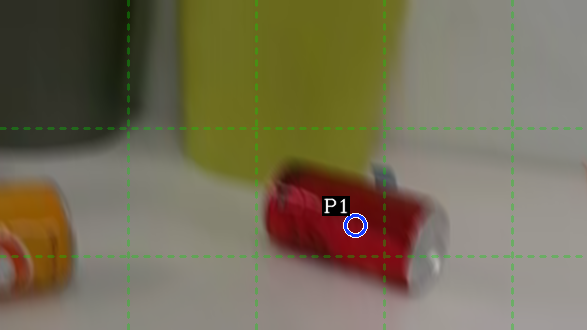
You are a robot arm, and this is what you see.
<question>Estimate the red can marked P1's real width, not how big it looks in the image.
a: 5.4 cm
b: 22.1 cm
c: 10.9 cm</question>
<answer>a: 5.4 cm</answer>
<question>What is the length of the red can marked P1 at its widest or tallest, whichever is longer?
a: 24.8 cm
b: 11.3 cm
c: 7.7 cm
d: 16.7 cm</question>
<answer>b: 11.3 cm</answer>
